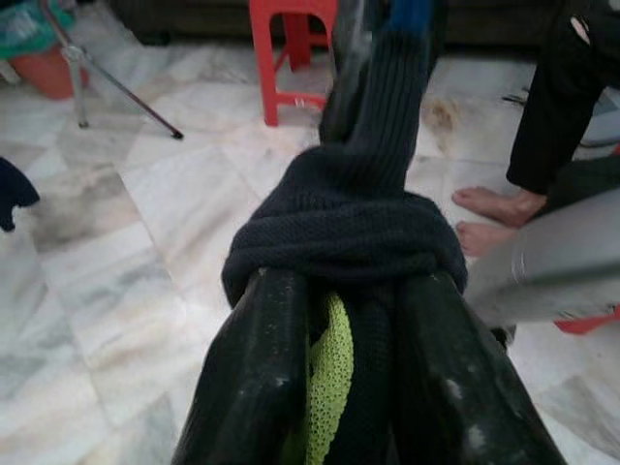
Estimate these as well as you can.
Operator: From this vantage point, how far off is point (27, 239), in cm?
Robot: 119.2 cm from the camera.
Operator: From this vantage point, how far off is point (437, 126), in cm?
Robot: 123.1 cm from the camera.
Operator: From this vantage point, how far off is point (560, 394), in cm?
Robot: 82.6 cm from the camera.
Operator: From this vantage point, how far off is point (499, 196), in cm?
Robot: 101.5 cm from the camera.
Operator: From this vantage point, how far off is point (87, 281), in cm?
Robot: 108.6 cm from the camera.
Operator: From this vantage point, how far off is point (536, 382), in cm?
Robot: 84.3 cm from the camera.
